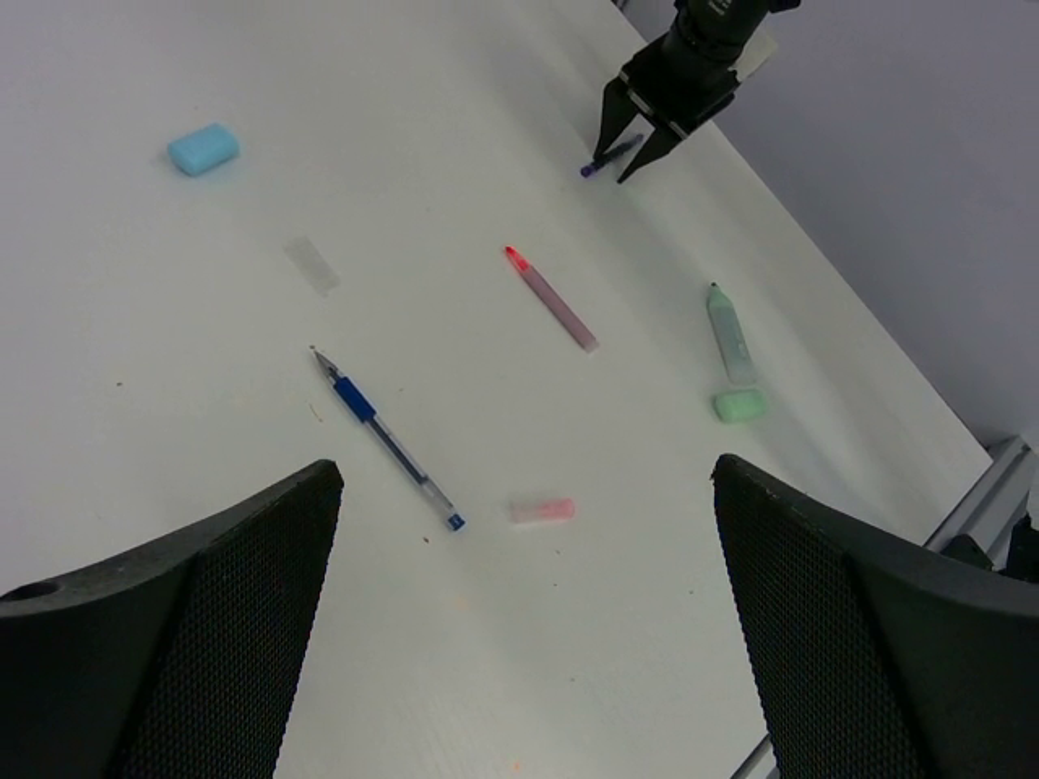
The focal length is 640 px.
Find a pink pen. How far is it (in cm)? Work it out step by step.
Pixel: (552, 302)
Opposite edges: (505, 247), (594, 349)
Span in pixels = sqrt((594 - 505)^2 + (349 - 247)^2) = 135 px
Physical span ≈ 10.5 cm
Distance from the camera = focal length * physical span / span in pixels = 640 * 10.5 / 135 = 49.8 cm
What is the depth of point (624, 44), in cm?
74.4
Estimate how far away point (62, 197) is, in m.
0.370
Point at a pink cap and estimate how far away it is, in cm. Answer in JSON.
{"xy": [541, 508], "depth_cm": 39.9}
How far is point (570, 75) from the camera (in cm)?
66.2
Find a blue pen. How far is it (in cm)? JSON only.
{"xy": [388, 435], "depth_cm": 37.9}
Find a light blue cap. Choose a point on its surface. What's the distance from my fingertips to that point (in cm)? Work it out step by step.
Where the fingertips would meet: at (521, 471), depth ≈ 14.9 cm
Light blue cap: at (205, 148), depth ≈ 41.0 cm
Ahead = object depth - fingertip depth = 41.0 - 14.9 = 26.1 cm
Right of the fingertips ≈ -20.9 cm
Down from the fingertips ≈ -17.7 cm
Total distance = sqrt(ahead^2 + right^2 + down^2) = sqrt(26.1^2 + (-20.9)^2 + (-17.7)^2) = 37.8 cm
